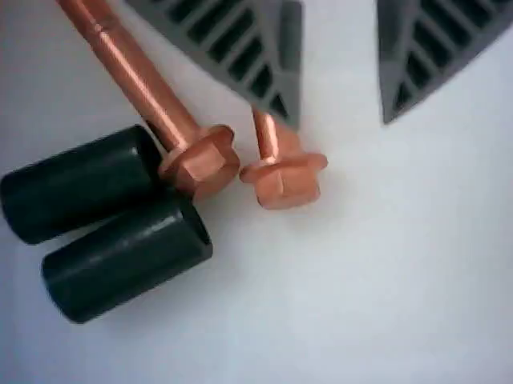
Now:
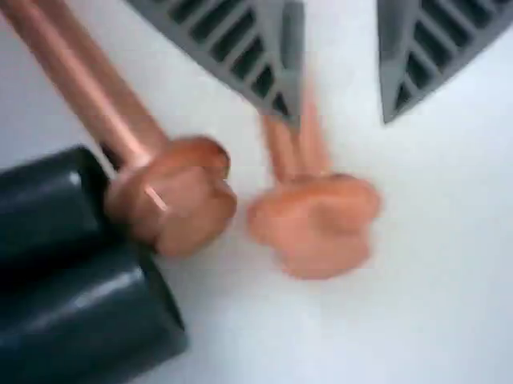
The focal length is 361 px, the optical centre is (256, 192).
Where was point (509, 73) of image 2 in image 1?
[441, 145]
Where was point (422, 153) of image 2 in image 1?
[389, 200]
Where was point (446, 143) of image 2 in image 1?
[406, 193]
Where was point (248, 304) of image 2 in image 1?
[263, 329]
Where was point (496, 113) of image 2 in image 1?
[437, 172]
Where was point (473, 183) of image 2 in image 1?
[430, 223]
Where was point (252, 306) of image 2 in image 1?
[267, 332]
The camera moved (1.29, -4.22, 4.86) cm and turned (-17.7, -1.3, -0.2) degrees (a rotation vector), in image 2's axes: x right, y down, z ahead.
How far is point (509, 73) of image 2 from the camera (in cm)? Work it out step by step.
Same point in image 1: (441, 145)
Lens distortion: small
Without the rotation = (441, 145) rotated by (17.7, 1.3, 0.2) degrees = (470, 22)
Disparity in y = 22 - 73 = -51 px
Pixels from centre = 22 - 192 = -170 px
Depth = (focal length × move down - pixels from centre × move ahead) / disparity = (361 × (-4.22) - (-170) × 4.86) / (-51) = (-1523.42 - (-826.2)) / (-51) = -697.22 / (-51) = 13.7 cm
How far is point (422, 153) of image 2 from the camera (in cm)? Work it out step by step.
Same point in image 1: (389, 200)
Lens distortion: small
Without the rotation = (389, 200) rotated by (17.7, 1.3, 0.2) degrees = (404, 86)
Disparity in y = 86 - 153 = -67 px
Pixels from centre = 86 - 192 = -106 px
Depth = (focal length × move down - pixels from centre × move ahead) / disparity = (361 × (-4.22) - (-106) × 4.86) / (-67) = (-1523.42 - (-515.16)) / (-67) = -1008.26 / (-67) = 15.0 cm
